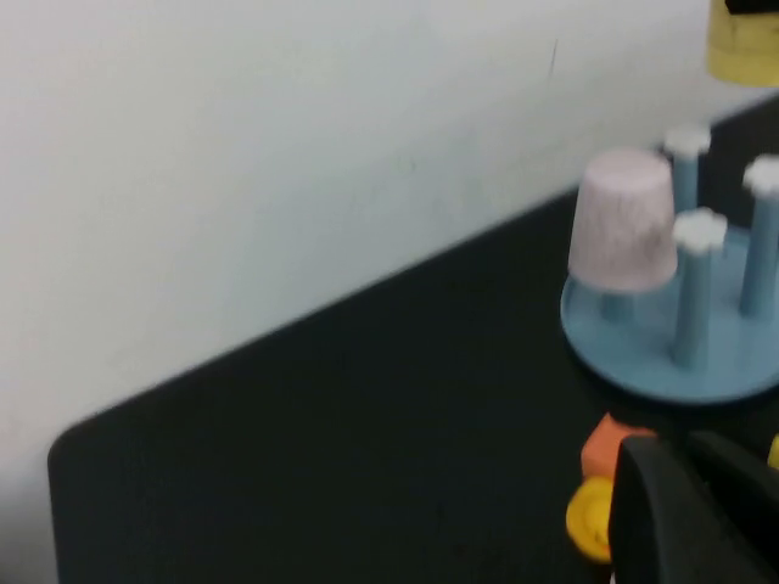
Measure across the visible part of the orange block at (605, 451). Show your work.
Actual span: about 4.7 cm
Edge pixels: (583, 475), (629, 426)
Apparent span = sqrt((629 - 583)^2 + (475 - 426)^2) = 67 px
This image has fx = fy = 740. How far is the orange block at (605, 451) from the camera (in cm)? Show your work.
Depth = focal length * actual span / apparent span = 740 * 4.7 / 67 = 51.9 cm
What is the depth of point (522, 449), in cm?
54.7
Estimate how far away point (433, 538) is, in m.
0.509
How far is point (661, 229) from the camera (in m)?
0.532
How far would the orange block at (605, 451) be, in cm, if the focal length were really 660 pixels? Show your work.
Depth = focal length * actual span / apparent span = 660 * 4.7 / 67 = 46.3 cm
